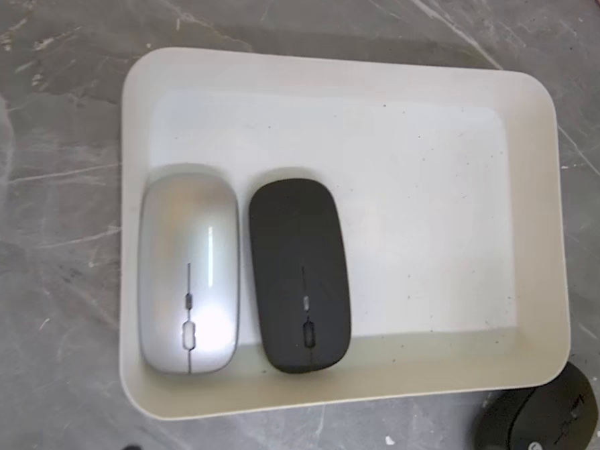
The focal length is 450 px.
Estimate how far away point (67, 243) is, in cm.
26.5
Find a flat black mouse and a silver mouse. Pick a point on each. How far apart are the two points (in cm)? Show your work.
Flat black mouse: at (298, 275), depth ≈ 26.8 cm
Silver mouse: at (188, 269), depth ≈ 25.2 cm
Offset across the image ≈ 6.2 cm
Depth offset = 26.8 − 25.2 = 1.6 cm
Straight-line distance = √(offset across the image² + depth offset²) = √(6.2² + 1.6²) = 6.4 cm
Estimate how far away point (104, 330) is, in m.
0.266
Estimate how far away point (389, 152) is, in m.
0.309
